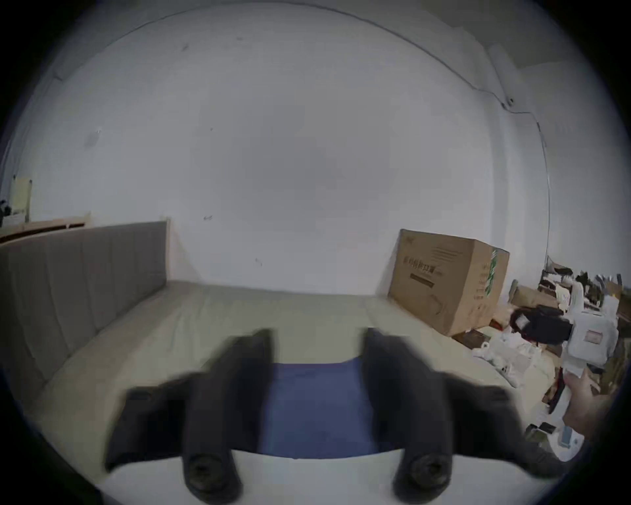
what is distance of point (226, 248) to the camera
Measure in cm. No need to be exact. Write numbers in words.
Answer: One hundred one centimetres
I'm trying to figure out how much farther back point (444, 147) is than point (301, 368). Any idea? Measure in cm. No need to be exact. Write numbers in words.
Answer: Sixty-nine centimetres
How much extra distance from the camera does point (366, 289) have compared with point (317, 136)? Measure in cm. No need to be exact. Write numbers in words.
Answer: Twenty-five centimetres
